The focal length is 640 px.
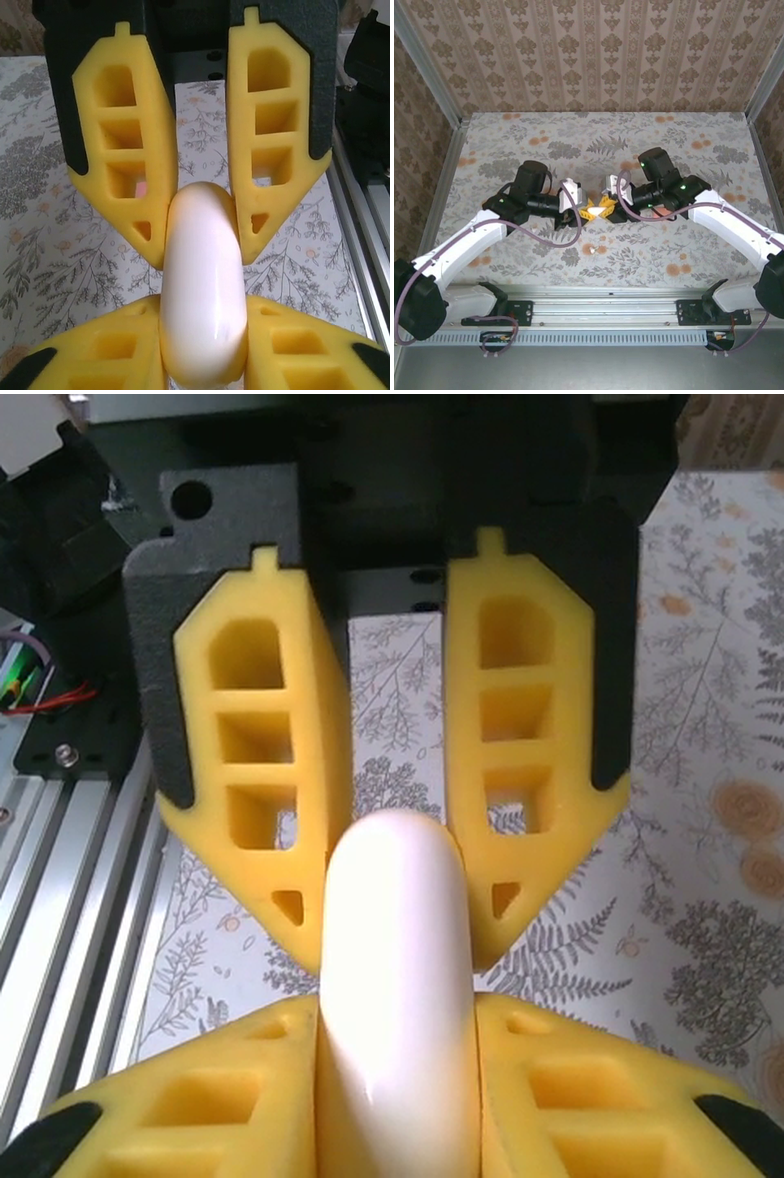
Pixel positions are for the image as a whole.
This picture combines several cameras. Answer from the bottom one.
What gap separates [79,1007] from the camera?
315 millimetres

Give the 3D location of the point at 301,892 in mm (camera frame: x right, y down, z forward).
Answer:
(-14, 16, 98)

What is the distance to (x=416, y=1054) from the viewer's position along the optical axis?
0.248 ft

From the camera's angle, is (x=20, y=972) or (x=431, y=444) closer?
(x=431, y=444)

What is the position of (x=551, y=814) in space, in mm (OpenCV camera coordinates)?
(24, 4, 96)

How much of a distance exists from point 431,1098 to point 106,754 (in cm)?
36.8

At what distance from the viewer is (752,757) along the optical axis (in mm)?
383

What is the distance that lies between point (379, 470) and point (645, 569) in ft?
1.479

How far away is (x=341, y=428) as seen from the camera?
0.089 metres

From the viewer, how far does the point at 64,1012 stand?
31.0 centimetres

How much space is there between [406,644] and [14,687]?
0.272 m

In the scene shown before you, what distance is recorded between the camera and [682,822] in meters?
0.359

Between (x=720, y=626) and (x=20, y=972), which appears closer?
(x=20, y=972)

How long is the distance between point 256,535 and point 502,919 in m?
0.066

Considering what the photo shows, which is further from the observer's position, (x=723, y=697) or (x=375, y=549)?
(x=723, y=697)

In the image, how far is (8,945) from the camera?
1.092 feet

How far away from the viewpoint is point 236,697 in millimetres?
90

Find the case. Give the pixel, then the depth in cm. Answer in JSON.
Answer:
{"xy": [396, 901], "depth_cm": 8.5}
